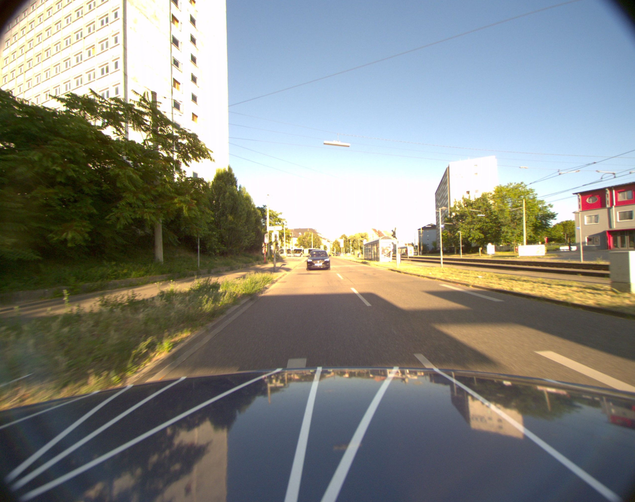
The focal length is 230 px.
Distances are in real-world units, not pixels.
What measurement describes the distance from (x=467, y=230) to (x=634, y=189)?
84.9 feet

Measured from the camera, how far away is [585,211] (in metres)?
45.2

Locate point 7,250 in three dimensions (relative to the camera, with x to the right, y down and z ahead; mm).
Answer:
(-8626, -4, 6388)

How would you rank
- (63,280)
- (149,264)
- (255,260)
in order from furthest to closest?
(255,260) → (149,264) → (63,280)

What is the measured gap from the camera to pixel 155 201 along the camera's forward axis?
11.1 m

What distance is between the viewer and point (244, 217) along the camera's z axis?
21099 mm

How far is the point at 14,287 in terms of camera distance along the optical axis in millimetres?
6183

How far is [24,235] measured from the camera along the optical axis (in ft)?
23.1

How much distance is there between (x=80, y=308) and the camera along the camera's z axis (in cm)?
623

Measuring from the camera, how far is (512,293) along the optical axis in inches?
293

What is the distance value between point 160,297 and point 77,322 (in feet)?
10.8

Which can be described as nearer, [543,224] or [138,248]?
[138,248]

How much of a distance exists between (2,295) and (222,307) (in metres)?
5.87

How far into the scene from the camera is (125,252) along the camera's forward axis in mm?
11901

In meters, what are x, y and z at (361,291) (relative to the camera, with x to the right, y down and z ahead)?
(1.75, 1.62, 8.93)

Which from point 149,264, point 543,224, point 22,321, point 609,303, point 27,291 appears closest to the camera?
point 22,321

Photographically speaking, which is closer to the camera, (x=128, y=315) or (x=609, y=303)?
(x=128, y=315)

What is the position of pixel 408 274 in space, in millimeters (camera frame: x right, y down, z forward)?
(5384, 1385, 13238)

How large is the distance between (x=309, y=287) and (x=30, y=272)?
9894 mm

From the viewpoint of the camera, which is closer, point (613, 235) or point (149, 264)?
point (149, 264)

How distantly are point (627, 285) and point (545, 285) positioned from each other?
2772mm

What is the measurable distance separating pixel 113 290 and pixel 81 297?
97 centimetres

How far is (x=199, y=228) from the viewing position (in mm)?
12965
